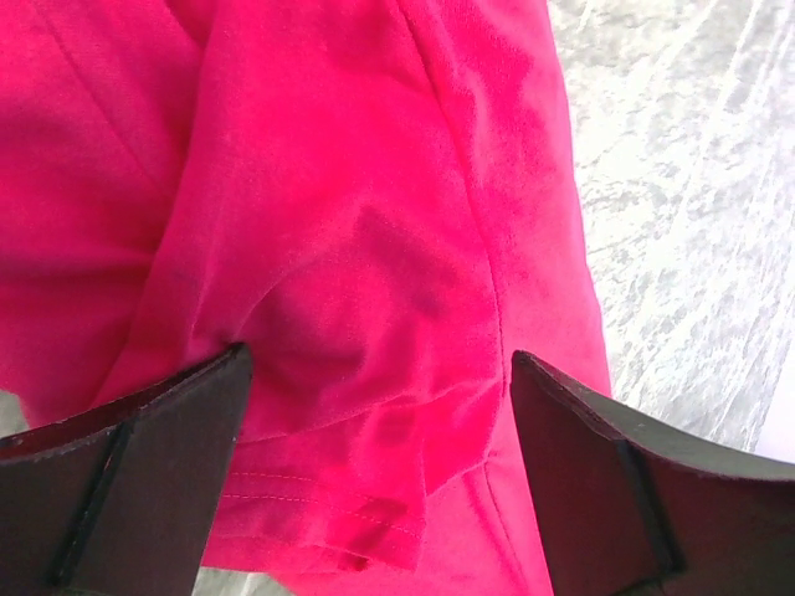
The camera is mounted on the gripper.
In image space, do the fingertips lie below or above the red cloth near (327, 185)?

Below.

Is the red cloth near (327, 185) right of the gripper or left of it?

Left.

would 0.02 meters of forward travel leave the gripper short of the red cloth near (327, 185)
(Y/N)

Y.

